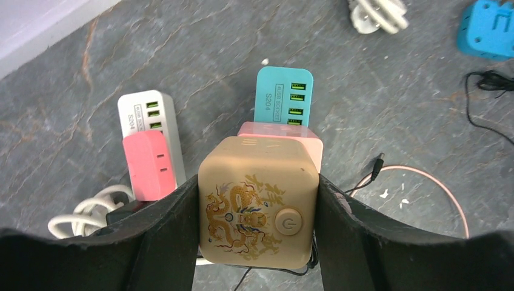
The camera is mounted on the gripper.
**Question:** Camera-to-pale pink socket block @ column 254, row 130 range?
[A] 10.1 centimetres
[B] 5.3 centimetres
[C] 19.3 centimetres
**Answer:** C

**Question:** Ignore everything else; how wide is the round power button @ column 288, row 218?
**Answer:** 1.2 centimetres

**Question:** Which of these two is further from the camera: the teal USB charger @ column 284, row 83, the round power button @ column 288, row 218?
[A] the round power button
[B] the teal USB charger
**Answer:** B

